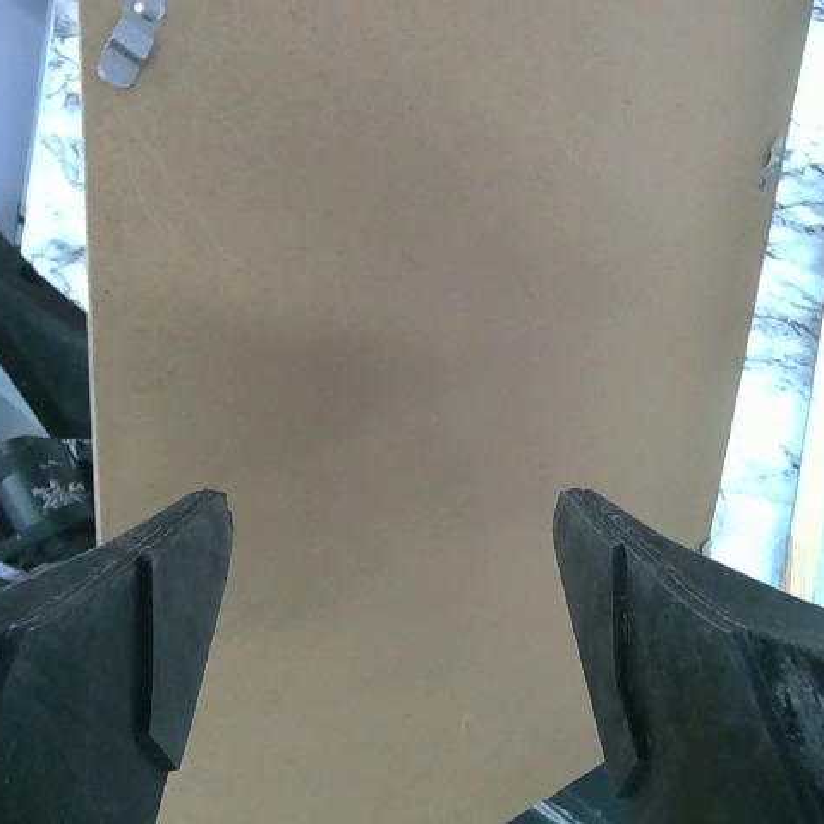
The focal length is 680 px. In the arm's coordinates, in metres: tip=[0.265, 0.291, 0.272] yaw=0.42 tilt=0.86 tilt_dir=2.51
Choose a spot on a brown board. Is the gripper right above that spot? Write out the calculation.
Brown board: at (428, 249)
Spot straight below the gripper: (536, 437)
Offset right in the image ≈ -0.010 m
Offset up in the image ≈ 0.058 m
Image right, in the arm's axes = (cos(yaw), sin(yaw)) = (cos(0.42), sin(0.42)) = (0.913, 0.408)
Image up, in the arm's axes = (-sin(yaw), cos(yaw)) = (-0.408, 0.913)
Move = offset right * image right + offset up * image up = -0.010 * (0.913, 0.408) + 0.058 * (-0.408, 0.913) = (-0.033, 0.049) m
New position = tip + move = (0.265, 0.291) + (-0.033, 0.049) = (0.232, 0.340) m
Distance to move = sqrt((-0.033)^2 + 0.049^2) = 0.059 m
Lined up (within 0.02 m)? 0.059 >= 0.02, so no
